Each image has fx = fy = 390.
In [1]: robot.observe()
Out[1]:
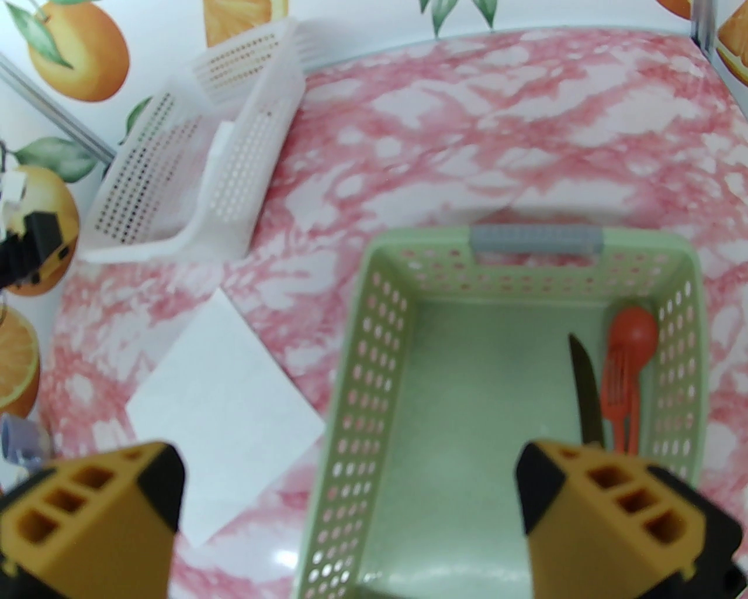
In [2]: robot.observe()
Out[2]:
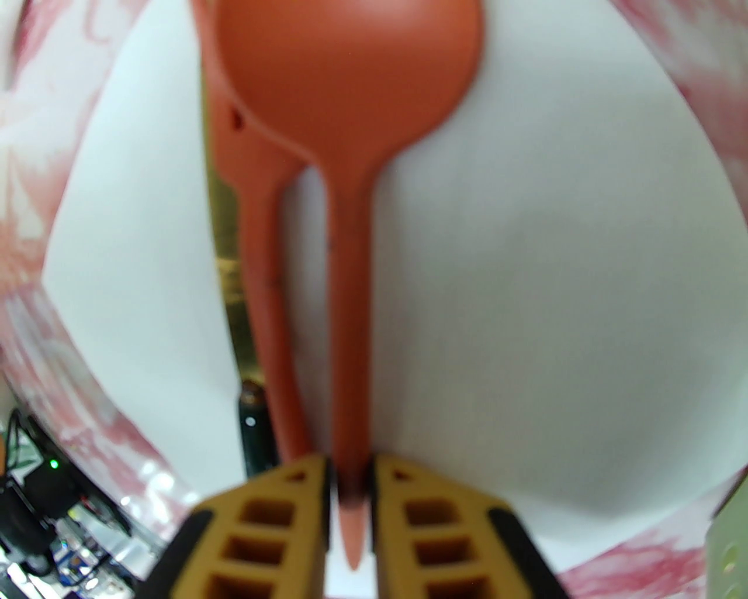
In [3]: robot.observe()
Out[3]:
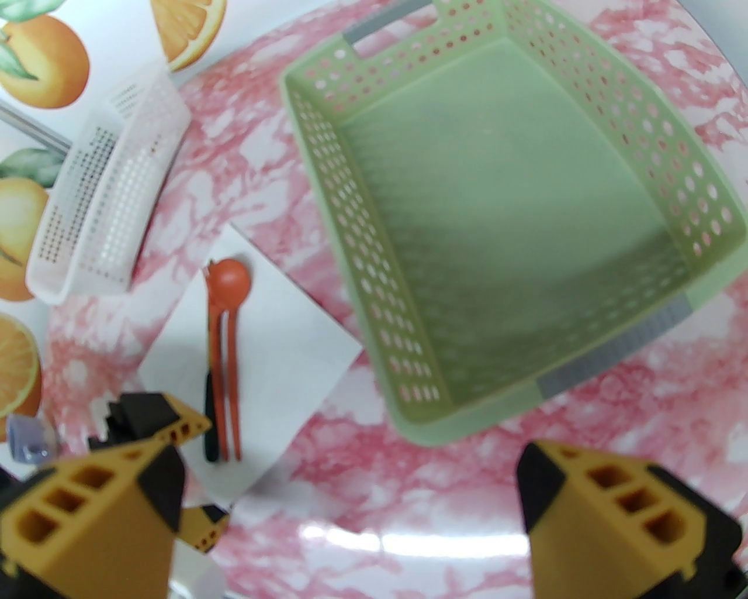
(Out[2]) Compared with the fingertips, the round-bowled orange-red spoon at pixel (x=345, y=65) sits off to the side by 0.3 centimeters to the left.
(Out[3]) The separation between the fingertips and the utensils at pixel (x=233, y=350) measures 25.4 centimeters.
